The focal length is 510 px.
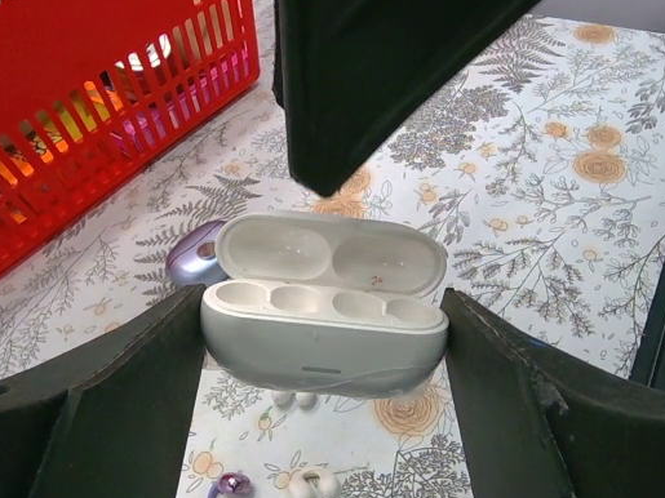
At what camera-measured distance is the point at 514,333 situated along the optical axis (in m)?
0.11

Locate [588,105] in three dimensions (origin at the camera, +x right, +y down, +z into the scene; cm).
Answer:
(23.8, -13.4, 46.7)

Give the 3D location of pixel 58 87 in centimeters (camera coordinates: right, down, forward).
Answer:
(-21.0, -12.5, 38.3)

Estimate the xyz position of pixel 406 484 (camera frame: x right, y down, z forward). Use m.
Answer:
(0.041, 0.131, 0.283)

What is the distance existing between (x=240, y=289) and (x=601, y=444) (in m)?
0.09

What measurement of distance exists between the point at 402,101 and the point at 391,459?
0.24 metres

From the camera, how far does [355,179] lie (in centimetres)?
44.5

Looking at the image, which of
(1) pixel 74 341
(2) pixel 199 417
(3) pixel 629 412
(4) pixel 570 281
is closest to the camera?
(3) pixel 629 412

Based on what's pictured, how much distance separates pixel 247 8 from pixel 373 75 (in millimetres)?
448

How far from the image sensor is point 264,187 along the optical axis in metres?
0.45

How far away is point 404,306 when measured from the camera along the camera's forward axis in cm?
13.8

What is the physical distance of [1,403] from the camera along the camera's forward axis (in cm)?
6.5

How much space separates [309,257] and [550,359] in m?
0.07

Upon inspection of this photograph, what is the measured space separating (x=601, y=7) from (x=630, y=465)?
665 millimetres

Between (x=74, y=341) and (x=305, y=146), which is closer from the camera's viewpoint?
(x=305, y=146)

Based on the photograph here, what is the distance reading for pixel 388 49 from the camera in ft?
0.34

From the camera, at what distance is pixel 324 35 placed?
101 mm

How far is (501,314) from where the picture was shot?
1.123 feet

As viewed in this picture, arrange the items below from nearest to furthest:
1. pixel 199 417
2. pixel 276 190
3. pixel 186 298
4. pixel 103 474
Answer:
1. pixel 103 474
2. pixel 186 298
3. pixel 199 417
4. pixel 276 190

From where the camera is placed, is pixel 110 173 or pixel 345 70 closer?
pixel 345 70

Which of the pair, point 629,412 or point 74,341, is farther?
point 74,341

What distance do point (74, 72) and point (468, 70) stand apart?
375 millimetres

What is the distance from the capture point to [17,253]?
1.395 ft
